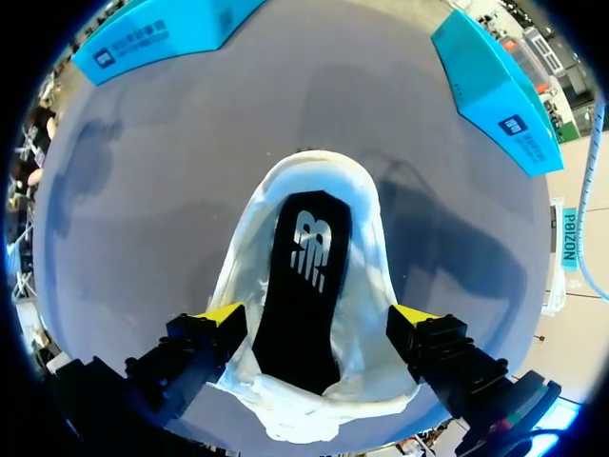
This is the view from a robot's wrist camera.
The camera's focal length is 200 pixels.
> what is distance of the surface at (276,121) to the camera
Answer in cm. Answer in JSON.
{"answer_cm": 18.8}
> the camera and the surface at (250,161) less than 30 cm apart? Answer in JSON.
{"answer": true}
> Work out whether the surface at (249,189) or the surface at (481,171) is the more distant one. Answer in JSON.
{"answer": "surface at (481,171)"}
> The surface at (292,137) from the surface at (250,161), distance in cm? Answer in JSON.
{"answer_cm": 5.0}
